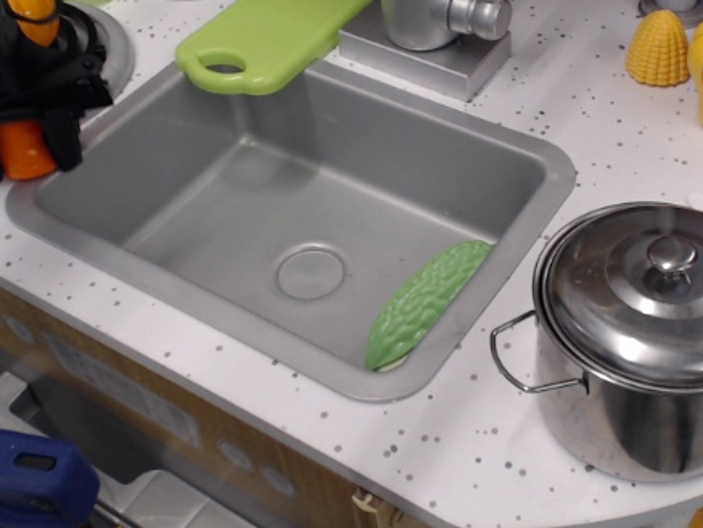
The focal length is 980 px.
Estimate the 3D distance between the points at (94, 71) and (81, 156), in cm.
6.0
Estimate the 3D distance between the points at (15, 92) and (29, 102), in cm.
2.2
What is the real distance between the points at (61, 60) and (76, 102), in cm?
2.2
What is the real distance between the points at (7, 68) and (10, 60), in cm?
0.6
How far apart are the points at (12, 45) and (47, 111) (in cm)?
3.7
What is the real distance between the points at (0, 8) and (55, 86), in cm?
4.8
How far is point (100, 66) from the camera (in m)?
0.480
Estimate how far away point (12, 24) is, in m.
0.471
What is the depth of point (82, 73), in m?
0.477
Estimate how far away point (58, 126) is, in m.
0.489
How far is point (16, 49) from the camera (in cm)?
47.2
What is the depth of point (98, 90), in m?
0.492
